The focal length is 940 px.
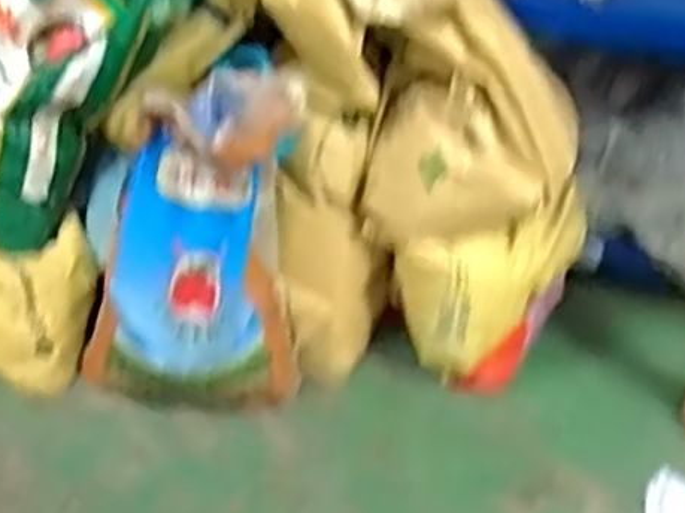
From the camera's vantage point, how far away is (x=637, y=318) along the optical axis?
6.051ft

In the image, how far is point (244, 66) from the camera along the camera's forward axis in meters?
1.415

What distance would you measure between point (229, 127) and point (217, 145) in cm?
3.1

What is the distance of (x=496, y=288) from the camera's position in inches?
60.73

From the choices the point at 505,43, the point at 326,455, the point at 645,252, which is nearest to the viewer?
the point at 505,43

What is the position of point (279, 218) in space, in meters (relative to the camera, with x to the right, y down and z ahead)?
(-0.106, -0.063, 1.535)

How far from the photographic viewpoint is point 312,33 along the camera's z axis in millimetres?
1375

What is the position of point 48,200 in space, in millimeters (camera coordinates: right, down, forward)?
(-486, -93, 1499)

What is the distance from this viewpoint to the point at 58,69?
1.392 m

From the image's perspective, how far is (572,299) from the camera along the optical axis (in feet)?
6.115

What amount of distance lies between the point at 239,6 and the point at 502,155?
1.489ft

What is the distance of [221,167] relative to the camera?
1.319 metres

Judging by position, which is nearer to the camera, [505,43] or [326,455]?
[505,43]

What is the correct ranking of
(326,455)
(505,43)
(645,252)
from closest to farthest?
(505,43)
(326,455)
(645,252)

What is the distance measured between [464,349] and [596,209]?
458mm

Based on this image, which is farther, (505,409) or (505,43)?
(505,409)

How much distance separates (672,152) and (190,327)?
3.100ft

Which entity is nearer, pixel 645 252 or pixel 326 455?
pixel 326 455

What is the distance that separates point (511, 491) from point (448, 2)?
0.726 meters

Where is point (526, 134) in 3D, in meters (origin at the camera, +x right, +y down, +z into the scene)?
(0.255, -0.177, 1.421)

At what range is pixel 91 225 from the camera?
1580 millimetres

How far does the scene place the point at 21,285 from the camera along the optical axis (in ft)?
4.982

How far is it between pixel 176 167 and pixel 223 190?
0.248 feet
